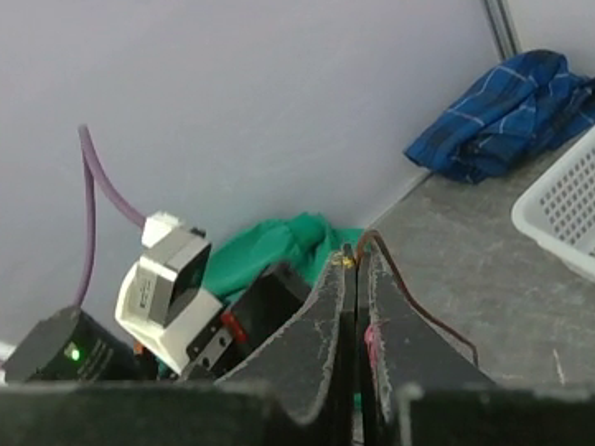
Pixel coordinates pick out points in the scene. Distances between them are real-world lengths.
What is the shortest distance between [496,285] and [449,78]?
1.285 feet

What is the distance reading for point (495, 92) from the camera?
3.055 feet

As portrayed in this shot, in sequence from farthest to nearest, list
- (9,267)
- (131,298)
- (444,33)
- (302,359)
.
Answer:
1. (444,33)
2. (9,267)
3. (131,298)
4. (302,359)

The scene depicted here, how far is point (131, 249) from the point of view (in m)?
0.873

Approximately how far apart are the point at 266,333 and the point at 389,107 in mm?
649

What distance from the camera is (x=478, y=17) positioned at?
99.5cm

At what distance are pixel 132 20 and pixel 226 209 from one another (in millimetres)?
285

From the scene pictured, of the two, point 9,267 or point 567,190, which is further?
point 9,267

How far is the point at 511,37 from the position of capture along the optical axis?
1020 mm

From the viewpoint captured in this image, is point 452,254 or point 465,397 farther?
point 452,254

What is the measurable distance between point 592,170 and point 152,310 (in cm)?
57.2

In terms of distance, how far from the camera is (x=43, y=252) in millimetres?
824

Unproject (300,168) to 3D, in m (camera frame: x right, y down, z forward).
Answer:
(0.006, -0.081, 0.949)

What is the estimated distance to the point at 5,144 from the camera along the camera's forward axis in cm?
75.6

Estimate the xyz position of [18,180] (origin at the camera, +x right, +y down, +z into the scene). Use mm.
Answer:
(-320, -51, 778)

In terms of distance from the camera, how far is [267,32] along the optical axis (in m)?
0.843

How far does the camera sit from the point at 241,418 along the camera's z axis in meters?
0.034

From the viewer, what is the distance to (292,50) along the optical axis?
86.9cm

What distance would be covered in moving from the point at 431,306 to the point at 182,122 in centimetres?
39.3

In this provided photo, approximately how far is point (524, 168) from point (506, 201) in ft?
0.215

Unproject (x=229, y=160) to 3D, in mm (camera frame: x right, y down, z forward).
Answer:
(-91, -87, 892)

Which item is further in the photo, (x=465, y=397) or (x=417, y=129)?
(x=417, y=129)

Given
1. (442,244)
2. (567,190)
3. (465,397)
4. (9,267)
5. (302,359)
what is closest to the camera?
(465,397)
